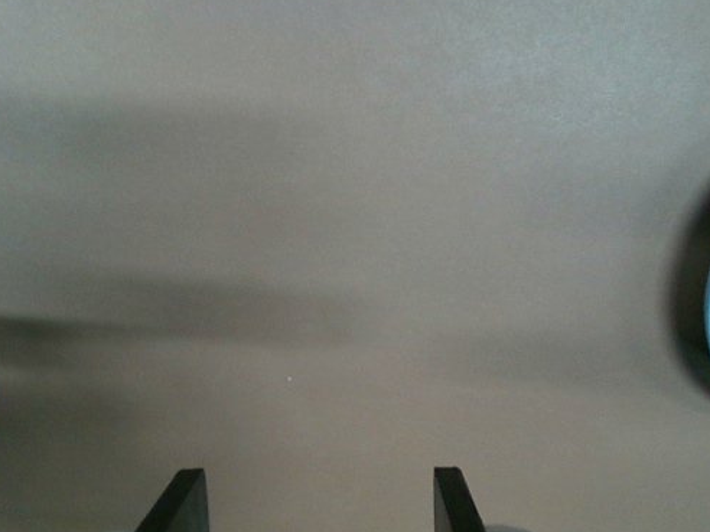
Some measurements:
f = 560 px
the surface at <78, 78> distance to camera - 27.7 cm
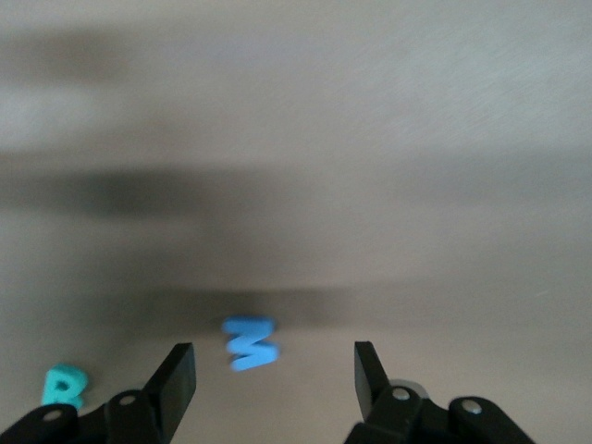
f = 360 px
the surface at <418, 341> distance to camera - 24.3 cm
